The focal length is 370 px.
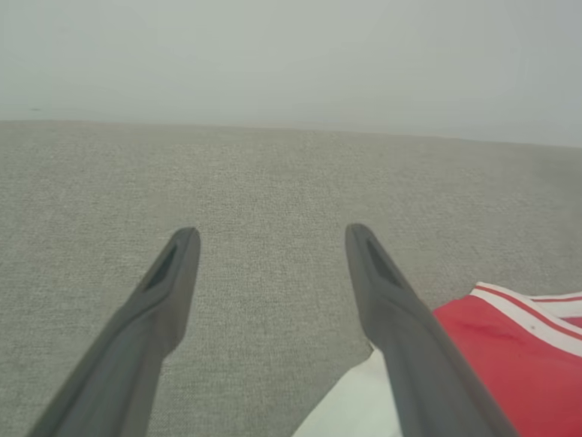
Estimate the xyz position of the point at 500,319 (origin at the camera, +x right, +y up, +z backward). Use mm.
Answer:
(121, -58, -213)

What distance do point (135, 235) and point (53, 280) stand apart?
0.053 metres

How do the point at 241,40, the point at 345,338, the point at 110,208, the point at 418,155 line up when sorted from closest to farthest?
the point at 345,338, the point at 110,208, the point at 418,155, the point at 241,40

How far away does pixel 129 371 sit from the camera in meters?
0.066

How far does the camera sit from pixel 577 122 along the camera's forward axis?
642 mm

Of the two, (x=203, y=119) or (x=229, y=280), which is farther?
(x=203, y=119)

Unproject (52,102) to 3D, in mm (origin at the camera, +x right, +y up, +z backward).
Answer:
(-333, 162, -505)

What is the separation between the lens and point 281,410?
173 mm

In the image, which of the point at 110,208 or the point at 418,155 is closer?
the point at 110,208

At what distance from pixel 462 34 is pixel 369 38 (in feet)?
0.452

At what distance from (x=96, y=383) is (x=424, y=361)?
0.187 feet

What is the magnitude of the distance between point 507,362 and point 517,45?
20.57 inches

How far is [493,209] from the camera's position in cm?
31.5

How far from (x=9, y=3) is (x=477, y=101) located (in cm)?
66.1

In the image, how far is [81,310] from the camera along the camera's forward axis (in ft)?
0.652

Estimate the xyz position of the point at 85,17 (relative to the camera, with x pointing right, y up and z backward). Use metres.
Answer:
(-0.253, 0.248, -0.442)

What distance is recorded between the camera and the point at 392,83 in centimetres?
54.7

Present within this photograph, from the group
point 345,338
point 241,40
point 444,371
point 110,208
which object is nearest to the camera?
point 444,371

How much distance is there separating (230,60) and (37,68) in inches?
9.99

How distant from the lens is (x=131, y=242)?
237mm

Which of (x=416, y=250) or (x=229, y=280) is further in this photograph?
(x=416, y=250)

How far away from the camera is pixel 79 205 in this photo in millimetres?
260

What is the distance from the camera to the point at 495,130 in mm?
630
